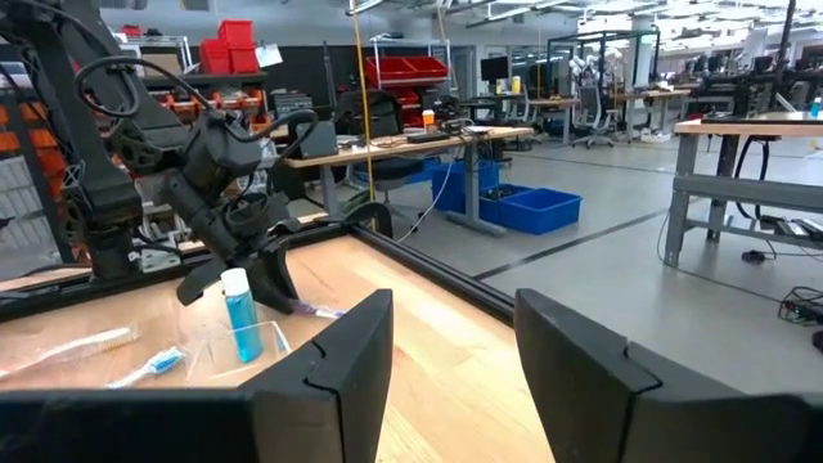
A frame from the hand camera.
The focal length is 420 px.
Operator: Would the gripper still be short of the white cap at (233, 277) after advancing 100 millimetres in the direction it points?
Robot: yes
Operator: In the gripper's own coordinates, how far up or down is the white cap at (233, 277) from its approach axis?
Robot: down by 127 millimetres
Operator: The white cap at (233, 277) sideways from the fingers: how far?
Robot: left by 188 millimetres
